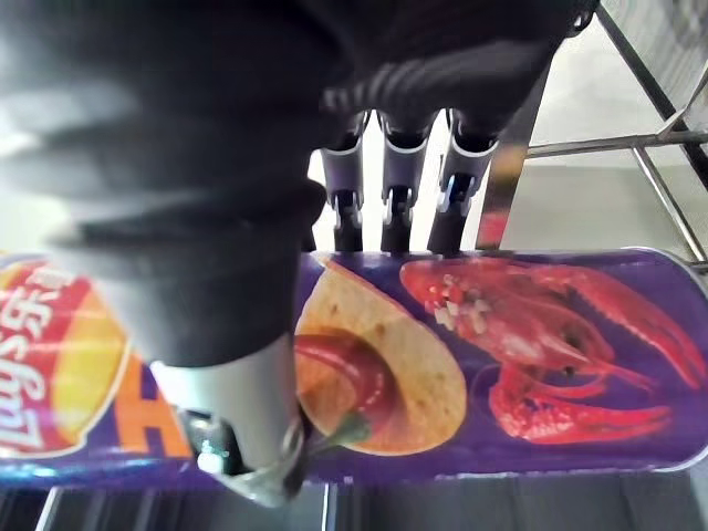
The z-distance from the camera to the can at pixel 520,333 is 4 in.
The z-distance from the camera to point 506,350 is 4 in.
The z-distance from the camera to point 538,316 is 4 in.
